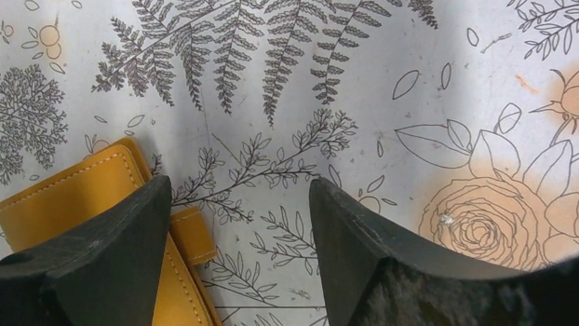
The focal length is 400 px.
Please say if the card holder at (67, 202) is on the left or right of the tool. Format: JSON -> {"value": "left"}
